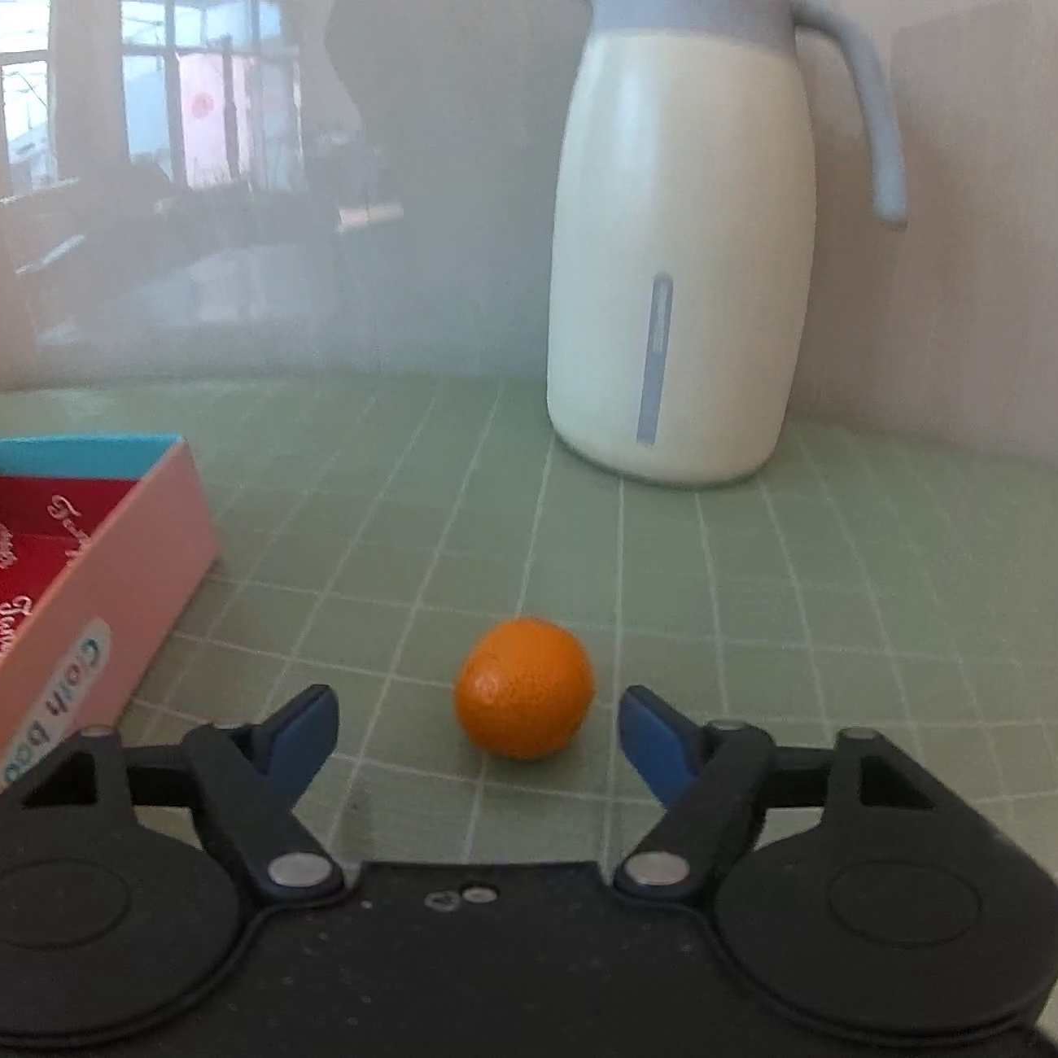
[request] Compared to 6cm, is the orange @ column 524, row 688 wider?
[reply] no
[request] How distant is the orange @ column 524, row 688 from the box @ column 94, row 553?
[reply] 13.0cm
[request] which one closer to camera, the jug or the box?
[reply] the box
